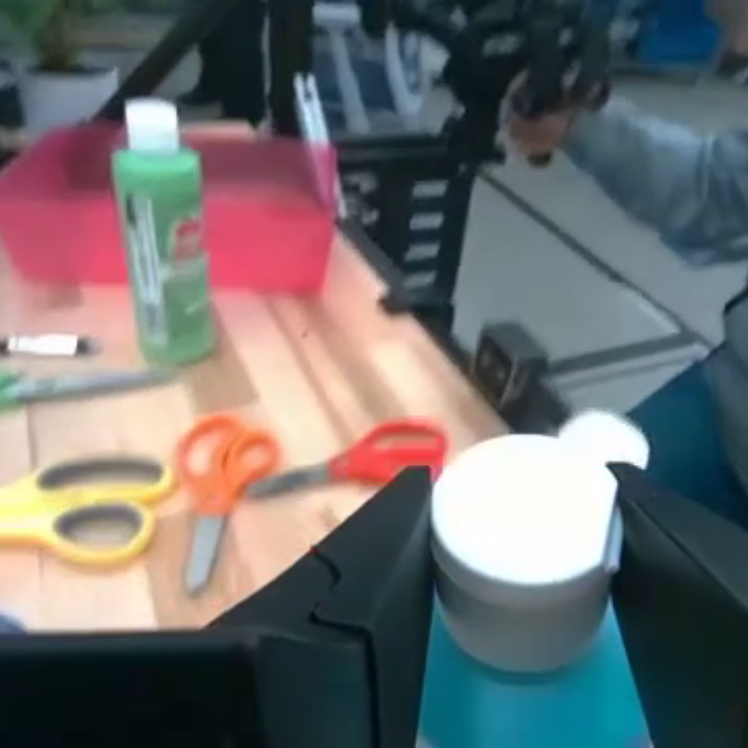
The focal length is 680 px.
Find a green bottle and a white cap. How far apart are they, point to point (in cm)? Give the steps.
Green bottle: pixel (156, 167), depth ≈ 39.4 cm
White cap: pixel (152, 113), depth ≈ 38.9 cm
Offset across the image ≈ 3.0 cm
Depth offset = 39.4 - 38.9 = 0.5 cm
Distance = √(offset across the image² + depth offset²) = √(3.0² + 0.5²) = 3.0 cm
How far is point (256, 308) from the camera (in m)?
0.54
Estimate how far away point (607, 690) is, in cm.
9.9
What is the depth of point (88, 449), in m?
0.40
